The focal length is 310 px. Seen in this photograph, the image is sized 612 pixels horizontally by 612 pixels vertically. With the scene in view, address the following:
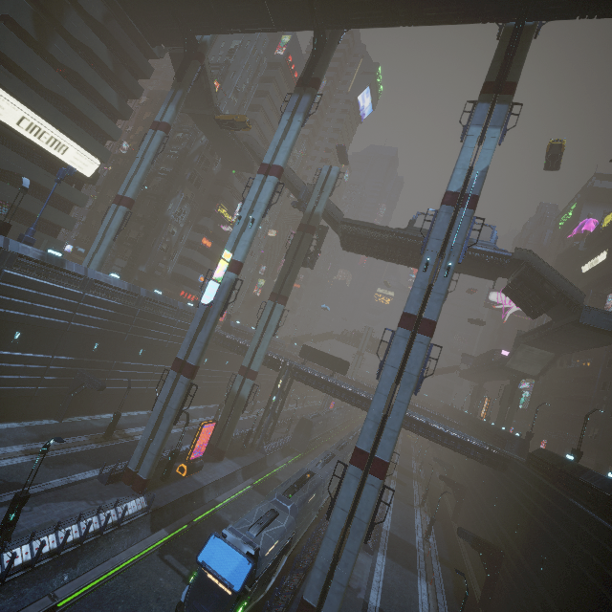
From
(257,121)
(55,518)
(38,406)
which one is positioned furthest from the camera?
(257,121)

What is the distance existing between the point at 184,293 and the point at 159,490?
36.3m

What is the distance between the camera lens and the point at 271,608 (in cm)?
1745

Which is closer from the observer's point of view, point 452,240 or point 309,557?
point 452,240

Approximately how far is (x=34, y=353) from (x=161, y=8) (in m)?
35.7

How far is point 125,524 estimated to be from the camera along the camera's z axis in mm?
19703

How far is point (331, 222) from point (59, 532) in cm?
3483

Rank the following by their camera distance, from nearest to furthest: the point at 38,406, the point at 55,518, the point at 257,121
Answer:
1. the point at 55,518
2. the point at 38,406
3. the point at 257,121

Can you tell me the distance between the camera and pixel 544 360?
4409cm

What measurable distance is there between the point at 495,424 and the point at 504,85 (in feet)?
148

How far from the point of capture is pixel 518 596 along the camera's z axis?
21656mm

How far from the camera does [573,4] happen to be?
1956 cm

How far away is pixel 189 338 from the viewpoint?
24.7 meters

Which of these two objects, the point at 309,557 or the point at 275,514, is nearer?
the point at 275,514

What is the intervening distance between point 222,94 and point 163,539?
57.2 meters

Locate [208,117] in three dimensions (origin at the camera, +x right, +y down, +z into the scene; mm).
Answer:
(-12915, -25131, 40719)

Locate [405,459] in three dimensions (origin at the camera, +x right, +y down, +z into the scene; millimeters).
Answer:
(21737, 33385, 66562)

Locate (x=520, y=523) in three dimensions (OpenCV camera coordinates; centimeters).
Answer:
(1770, 1794, 2523)

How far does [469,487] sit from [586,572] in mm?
27678

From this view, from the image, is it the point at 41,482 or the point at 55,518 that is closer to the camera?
the point at 55,518

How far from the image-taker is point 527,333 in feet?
132

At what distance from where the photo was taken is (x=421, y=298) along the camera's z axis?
19859 millimetres

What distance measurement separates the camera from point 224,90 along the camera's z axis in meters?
48.9
